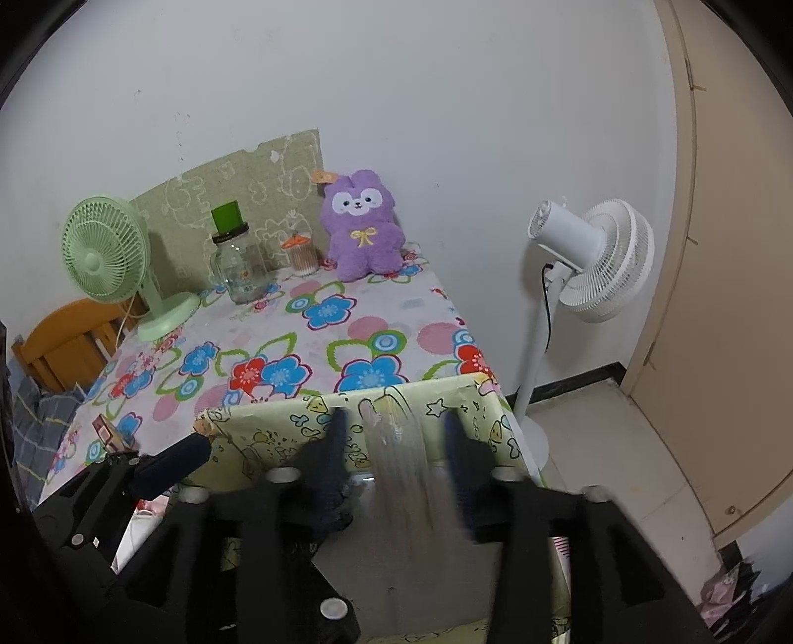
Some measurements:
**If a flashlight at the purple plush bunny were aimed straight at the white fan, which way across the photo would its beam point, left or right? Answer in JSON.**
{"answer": "right"}

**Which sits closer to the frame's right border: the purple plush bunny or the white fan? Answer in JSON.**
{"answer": "the white fan"}

